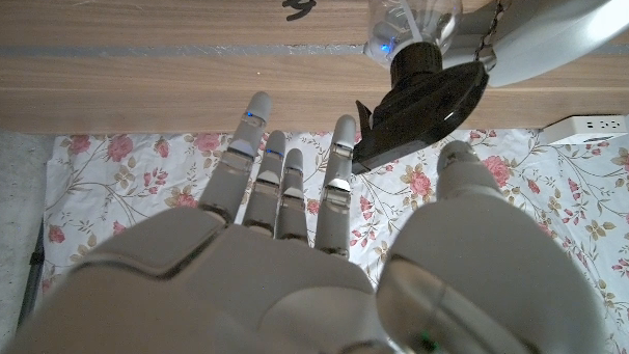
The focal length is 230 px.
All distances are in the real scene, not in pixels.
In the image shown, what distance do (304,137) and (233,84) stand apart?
0.231 metres

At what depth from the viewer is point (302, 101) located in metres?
0.456

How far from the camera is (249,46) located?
12.81 inches

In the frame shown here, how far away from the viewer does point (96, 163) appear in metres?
0.557

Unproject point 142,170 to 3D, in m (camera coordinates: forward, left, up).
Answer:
(0.566, 0.414, 0.013)

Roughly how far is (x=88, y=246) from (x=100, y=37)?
440 millimetres

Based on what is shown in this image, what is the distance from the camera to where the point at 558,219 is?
0.587 m

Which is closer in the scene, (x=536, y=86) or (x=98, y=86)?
(x=98, y=86)

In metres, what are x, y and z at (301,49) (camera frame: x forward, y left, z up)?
(0.333, 0.018, 0.166)

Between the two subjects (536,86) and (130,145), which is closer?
(536,86)

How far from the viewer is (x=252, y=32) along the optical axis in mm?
305

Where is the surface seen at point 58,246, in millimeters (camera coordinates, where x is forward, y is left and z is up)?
(511, 562, -142)

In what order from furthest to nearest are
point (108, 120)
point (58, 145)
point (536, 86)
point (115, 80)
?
point (58, 145) → point (108, 120) → point (536, 86) → point (115, 80)

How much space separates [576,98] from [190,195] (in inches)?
34.52

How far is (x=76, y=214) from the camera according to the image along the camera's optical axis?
1.735 feet

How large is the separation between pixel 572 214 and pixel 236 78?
0.869 meters

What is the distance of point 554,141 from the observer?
589mm

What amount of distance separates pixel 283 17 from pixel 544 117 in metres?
0.666

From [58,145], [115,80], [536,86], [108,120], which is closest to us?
[115,80]

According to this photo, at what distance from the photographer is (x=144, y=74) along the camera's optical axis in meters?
0.369

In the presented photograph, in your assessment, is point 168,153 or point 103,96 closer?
point 103,96

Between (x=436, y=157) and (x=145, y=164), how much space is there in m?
0.729

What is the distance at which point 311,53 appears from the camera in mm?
341
